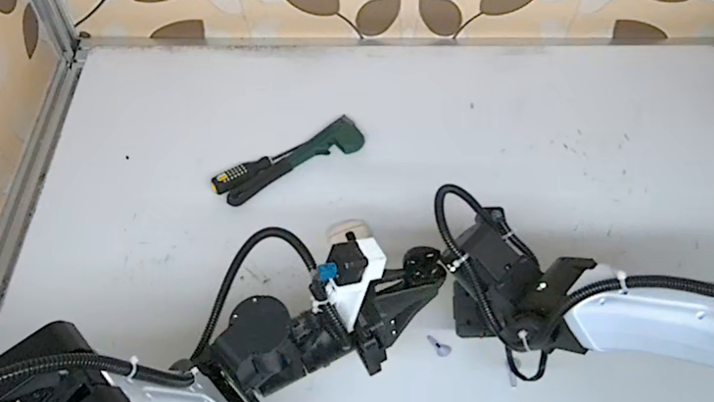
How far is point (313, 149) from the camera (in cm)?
107.3
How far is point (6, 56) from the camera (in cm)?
108.3
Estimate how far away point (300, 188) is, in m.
1.067
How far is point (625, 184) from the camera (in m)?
1.056
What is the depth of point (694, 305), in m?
0.537
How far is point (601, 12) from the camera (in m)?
1.212
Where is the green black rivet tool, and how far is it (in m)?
(343, 135), 1.087 m
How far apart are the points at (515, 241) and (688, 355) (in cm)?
28.9
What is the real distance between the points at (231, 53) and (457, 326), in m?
0.624
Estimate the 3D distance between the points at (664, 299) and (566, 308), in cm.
8.4
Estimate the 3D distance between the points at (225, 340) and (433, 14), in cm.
73.2
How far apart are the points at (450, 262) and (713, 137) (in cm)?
59.8
